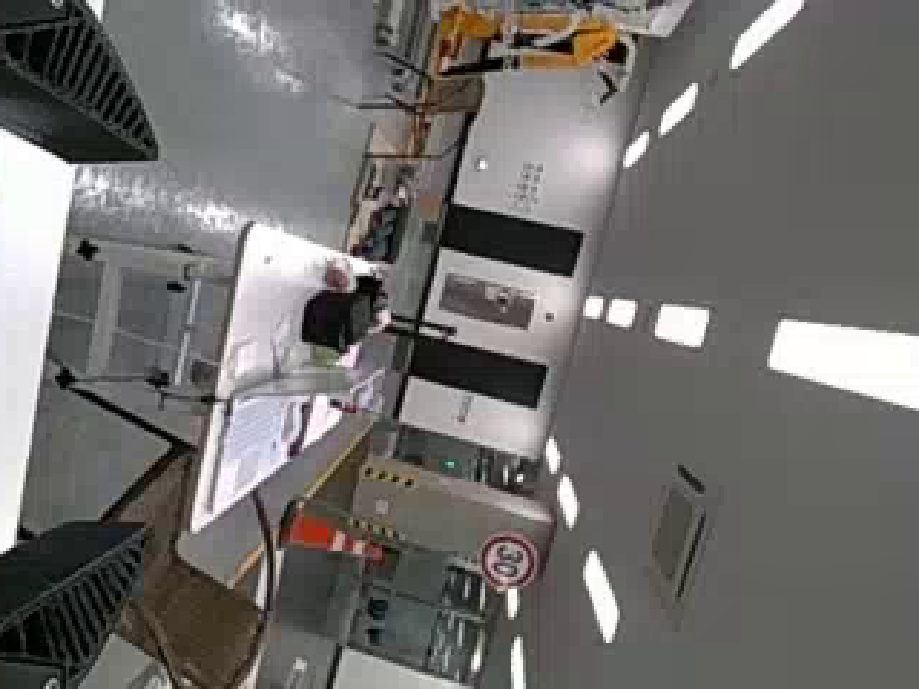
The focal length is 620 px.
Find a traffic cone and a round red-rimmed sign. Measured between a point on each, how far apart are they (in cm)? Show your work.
Traffic cone: at (314, 535), depth ≈ 488.8 cm
Round red-rimmed sign: at (509, 552), depth ≈ 502.9 cm
Difference across the image ≈ 157.5 cm
Depth difference = 502.9 − 488.8 = 14.1 cm
Total distance = √(difference across the image² + depth difference²) = √(157.5² + 14.1²) = 158.1 cm
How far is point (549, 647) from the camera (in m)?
6.320
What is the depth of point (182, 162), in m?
2.254
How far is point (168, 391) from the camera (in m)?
1.224
